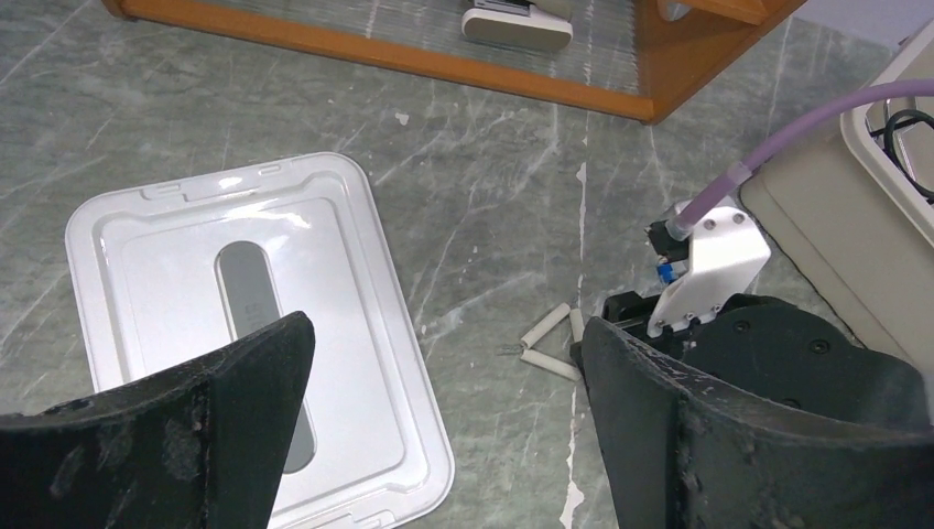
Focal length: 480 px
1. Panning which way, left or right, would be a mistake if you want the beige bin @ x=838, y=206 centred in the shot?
left
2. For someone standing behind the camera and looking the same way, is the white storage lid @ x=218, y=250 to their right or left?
left
